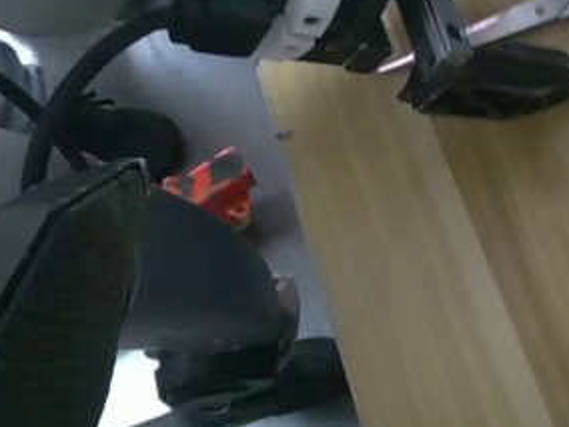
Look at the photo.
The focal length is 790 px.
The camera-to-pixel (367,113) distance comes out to twenty-seven centimetres.
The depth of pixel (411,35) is twenty-two centimetres.
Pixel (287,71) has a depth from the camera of twenty-eight centimetres.
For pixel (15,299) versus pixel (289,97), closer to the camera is pixel (15,299).
